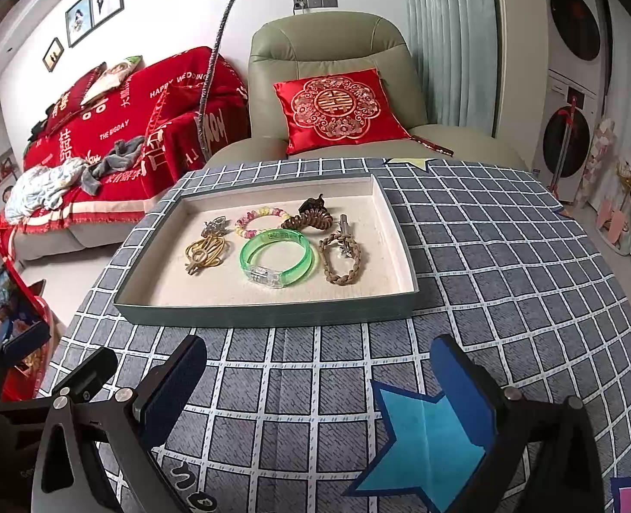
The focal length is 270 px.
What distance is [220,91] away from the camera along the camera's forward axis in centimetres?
117.3

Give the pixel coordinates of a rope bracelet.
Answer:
(342, 261)

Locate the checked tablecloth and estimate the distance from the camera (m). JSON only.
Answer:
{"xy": [497, 269], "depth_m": 0.239}

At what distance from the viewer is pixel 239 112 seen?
1224 millimetres

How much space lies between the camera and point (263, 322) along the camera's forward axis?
0.704 feet

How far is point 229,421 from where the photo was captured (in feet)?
0.529

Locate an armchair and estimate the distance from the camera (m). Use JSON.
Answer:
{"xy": [325, 45], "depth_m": 0.883}

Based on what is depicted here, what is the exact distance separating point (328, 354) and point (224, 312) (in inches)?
3.56

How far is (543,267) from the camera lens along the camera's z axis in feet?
0.759

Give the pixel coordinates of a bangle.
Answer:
(277, 261)

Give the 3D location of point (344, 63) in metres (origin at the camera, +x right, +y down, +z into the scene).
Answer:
(0.124, -0.827, 0.917)

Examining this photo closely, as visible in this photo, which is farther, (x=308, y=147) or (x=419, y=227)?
(x=308, y=147)

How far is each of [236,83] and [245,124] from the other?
0.291m

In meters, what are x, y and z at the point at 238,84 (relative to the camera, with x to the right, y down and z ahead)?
(-0.443, -0.995, 1.254)

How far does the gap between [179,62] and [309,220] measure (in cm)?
153.6

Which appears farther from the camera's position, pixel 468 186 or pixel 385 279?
pixel 468 186

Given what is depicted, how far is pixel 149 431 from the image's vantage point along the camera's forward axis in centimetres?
5.6

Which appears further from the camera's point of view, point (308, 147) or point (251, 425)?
point (308, 147)

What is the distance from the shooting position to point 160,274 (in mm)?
283

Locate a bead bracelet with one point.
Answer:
(262,222)

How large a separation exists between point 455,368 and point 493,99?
1.109 metres

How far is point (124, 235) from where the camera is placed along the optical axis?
3.511 feet

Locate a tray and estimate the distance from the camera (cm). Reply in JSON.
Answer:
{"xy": [264, 313], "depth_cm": 20.4}
